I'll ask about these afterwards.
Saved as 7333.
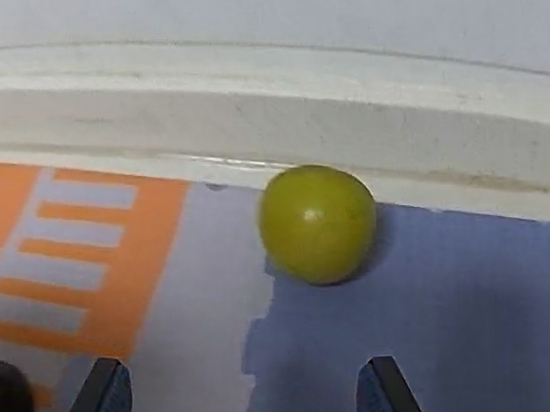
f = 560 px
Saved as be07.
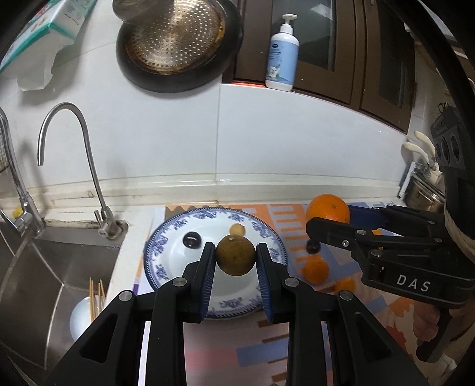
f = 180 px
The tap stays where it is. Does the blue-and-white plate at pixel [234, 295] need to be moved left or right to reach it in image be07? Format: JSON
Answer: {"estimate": "left"}
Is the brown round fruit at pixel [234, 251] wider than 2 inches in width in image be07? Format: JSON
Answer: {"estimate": false}
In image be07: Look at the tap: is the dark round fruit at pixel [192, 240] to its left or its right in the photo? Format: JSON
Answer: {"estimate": "right"}
